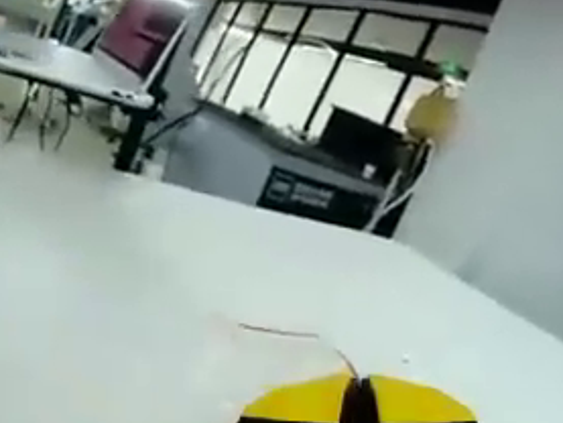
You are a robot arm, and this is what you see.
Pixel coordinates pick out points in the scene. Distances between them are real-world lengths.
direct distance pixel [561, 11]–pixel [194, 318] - 3.08 m
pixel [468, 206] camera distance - 2.63 m
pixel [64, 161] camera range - 0.59 m
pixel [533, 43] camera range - 2.38 m
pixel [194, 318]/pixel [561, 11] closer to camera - pixel [194, 318]
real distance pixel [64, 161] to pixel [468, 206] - 2.56 m
